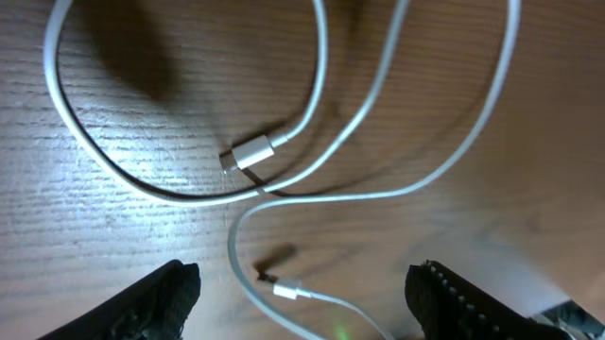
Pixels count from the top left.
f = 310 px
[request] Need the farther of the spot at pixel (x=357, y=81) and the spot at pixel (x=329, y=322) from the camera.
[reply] the spot at pixel (x=329, y=322)
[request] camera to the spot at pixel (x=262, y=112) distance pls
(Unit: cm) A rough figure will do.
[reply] 13 centimeters
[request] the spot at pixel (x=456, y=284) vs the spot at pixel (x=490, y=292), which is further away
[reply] the spot at pixel (x=490, y=292)
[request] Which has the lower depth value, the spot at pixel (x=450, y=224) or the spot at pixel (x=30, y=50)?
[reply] the spot at pixel (x=30, y=50)
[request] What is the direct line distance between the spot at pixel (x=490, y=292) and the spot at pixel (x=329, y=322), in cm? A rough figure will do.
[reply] 25 centimeters
